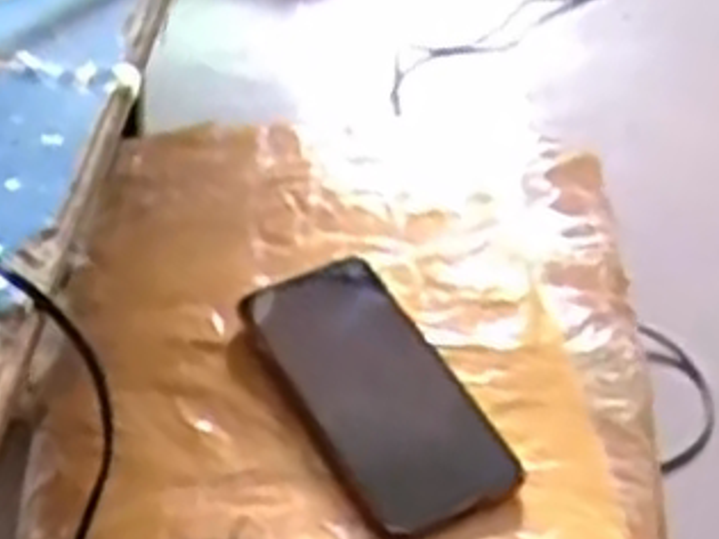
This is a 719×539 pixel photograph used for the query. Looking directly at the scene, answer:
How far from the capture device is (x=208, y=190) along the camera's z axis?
827 mm

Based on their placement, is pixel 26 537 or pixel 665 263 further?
pixel 665 263

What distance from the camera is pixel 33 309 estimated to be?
1.511 feet

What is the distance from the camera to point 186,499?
0.673 m

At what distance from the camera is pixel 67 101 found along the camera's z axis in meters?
0.535

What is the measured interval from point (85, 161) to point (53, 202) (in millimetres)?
26

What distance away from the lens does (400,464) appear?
2.293 ft

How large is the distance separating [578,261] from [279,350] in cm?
18.3

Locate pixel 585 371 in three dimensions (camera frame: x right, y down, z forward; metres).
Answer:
(0.119, 0.053, 0.740)

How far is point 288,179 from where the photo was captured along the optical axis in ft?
2.706

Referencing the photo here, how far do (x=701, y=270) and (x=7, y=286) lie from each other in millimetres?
1186

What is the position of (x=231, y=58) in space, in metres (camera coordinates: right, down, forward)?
(-0.162, -0.267, 1.782)

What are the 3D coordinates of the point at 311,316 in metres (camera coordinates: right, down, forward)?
(-0.026, 0.025, 0.748)

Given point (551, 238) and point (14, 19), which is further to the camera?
point (551, 238)

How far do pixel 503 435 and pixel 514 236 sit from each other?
0.140m

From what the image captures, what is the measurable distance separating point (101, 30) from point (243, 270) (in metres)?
0.236

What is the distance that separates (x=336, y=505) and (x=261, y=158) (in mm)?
256

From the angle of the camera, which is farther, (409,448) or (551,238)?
(551,238)

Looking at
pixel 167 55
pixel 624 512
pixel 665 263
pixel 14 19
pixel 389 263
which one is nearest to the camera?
pixel 14 19

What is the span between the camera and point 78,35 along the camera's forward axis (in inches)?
22.08

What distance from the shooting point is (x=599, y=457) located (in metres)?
0.710

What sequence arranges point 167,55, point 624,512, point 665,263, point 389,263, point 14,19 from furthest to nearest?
point 167,55 → point 665,263 → point 389,263 → point 624,512 → point 14,19

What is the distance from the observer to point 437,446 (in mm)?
699
